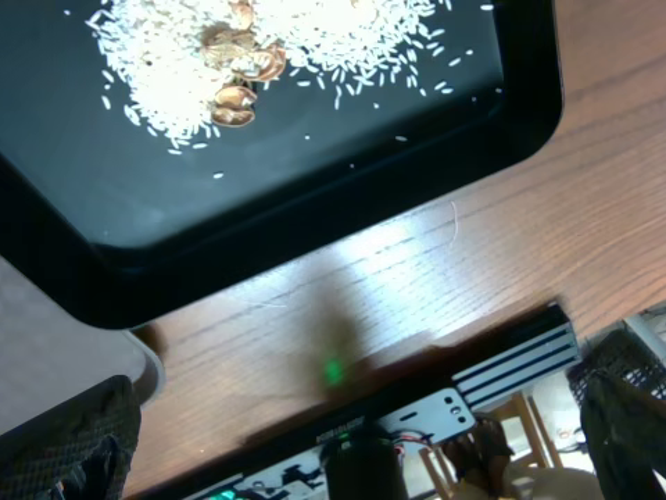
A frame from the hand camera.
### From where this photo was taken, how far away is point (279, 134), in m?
About 0.238 m.

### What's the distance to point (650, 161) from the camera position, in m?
About 0.286 m.

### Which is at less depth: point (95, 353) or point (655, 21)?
Point (655, 21).

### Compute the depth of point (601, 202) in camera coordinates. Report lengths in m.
About 0.300 m.

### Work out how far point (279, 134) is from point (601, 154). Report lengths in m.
About 0.202 m.

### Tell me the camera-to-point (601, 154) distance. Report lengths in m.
About 0.276 m.

